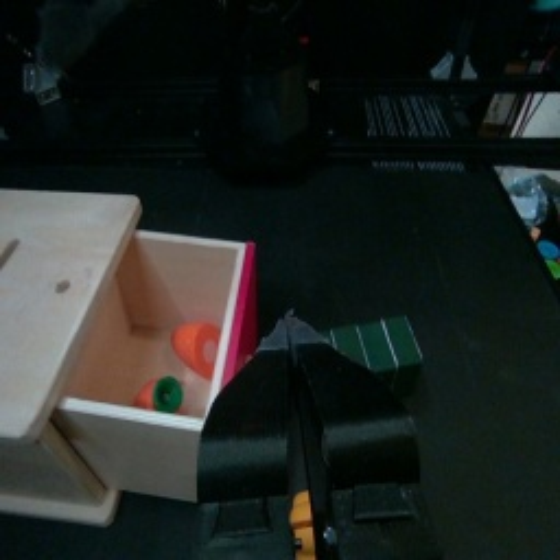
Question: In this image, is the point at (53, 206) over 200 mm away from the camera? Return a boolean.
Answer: True

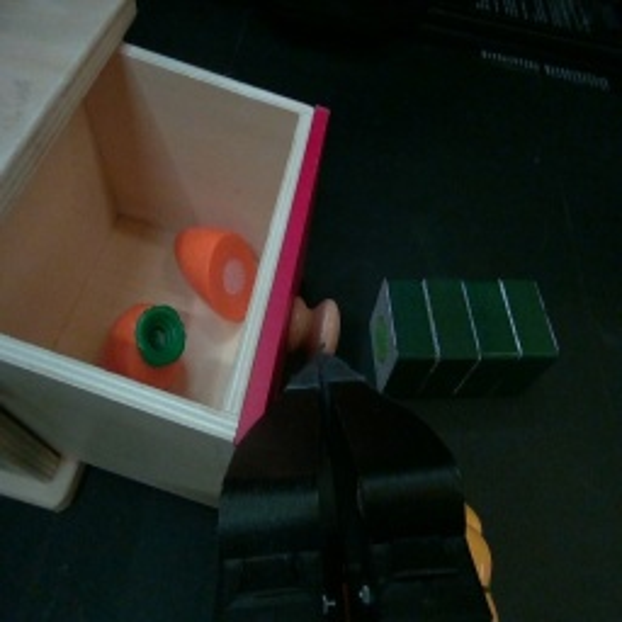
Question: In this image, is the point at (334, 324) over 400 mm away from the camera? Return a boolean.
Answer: False

